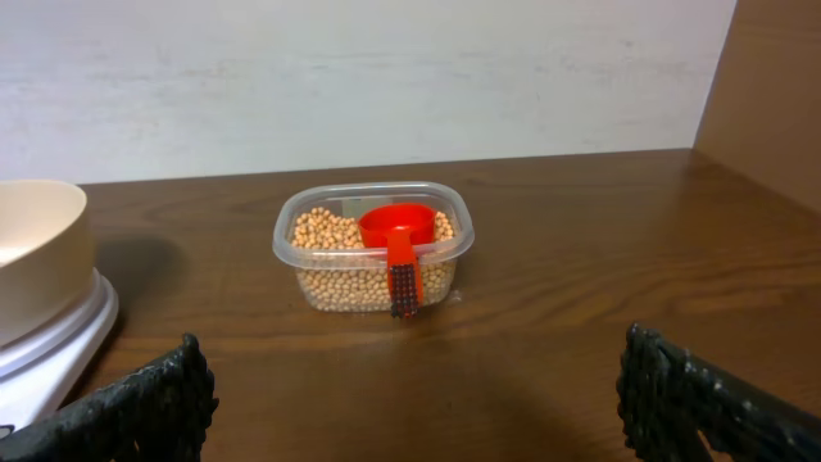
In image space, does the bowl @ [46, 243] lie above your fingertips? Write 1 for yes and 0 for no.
1
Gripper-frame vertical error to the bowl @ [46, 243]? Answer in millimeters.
down by 45
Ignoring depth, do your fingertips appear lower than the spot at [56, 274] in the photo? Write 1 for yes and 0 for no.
1
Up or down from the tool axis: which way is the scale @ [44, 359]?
down
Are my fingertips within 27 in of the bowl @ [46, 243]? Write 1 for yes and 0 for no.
1
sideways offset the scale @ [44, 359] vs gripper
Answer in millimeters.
left by 246
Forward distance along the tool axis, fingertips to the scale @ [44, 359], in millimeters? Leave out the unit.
144
